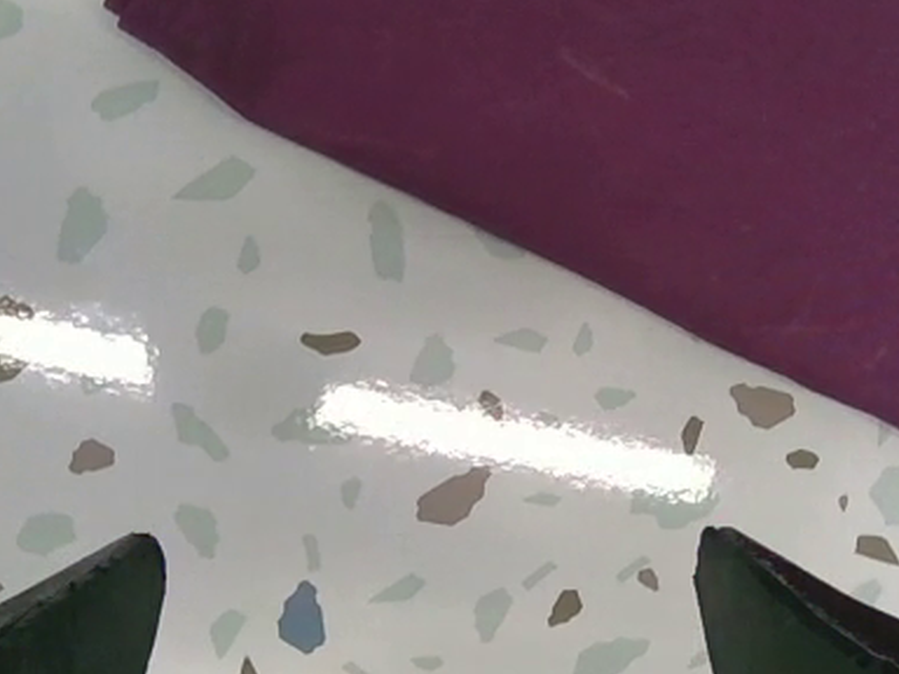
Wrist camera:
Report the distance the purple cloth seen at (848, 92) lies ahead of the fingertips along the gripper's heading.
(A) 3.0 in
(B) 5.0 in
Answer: B
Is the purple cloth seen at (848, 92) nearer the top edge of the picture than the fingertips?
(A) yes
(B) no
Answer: A
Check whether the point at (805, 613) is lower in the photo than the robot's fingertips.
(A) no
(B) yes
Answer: B
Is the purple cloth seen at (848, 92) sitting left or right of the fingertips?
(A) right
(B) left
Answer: A
